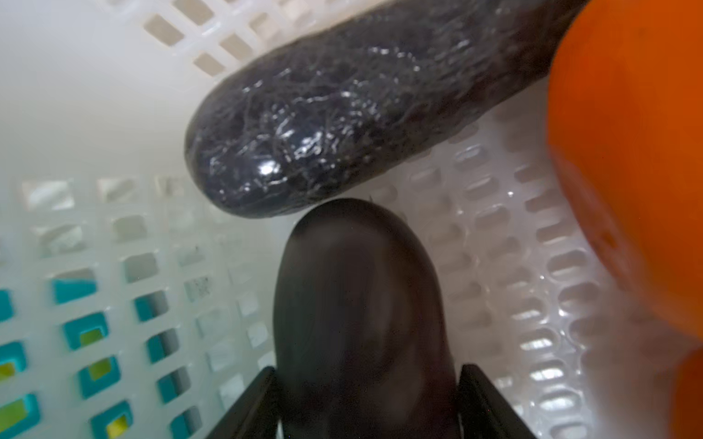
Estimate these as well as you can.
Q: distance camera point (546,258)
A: 9.5 centimeters
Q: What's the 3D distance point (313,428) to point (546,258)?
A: 8.1 centimeters
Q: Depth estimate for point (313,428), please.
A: 7.4 centimeters
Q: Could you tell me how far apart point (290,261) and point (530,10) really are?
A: 8.2 centimeters
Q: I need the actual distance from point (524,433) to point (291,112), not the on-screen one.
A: 8.6 centimeters
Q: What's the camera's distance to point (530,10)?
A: 6.7 centimeters
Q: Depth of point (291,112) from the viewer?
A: 7.5 centimeters
